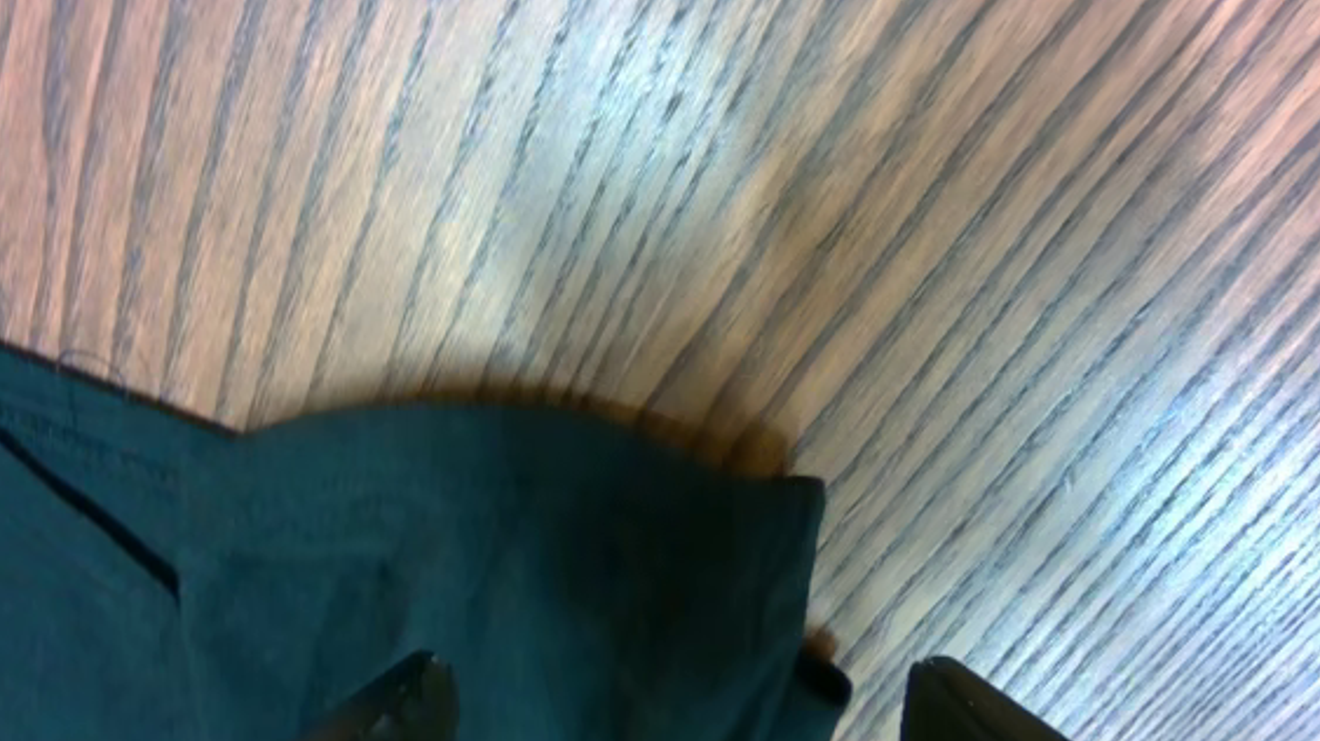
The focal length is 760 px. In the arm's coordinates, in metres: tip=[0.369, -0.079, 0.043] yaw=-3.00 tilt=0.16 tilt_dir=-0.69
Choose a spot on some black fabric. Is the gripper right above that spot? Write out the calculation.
Black fabric: pixel (193, 573)
Spot straight below the gripper: (706, 525)
Gap right in the picture ≈ -0.109 m
Gap up in the picture ≈ -0.019 m
Picture right, in the arm's axes = (cos(yaw), sin(yaw)) = (cos(-3.00), sin(-3.00)) = (-0.990, -0.141)
Picture up, in the arm's axes = (-sin(yaw), cos(yaw)) = (0.141, -0.990)
Move = gap right * picture right + gap up * picture up = -0.109 * (-0.990, -0.141) + (-0.019) * (0.141, -0.990) = (0.105, 0.034) m
New position = tip + move = (0.369, -0.079) + (0.105, 0.034) = (0.474, -0.045) m
Length of the move = sqrt(0.105^2 + 0.034^2) = 0.110 m
Lined up (within 0.02 m)? 0.110 >= 0.02, so no
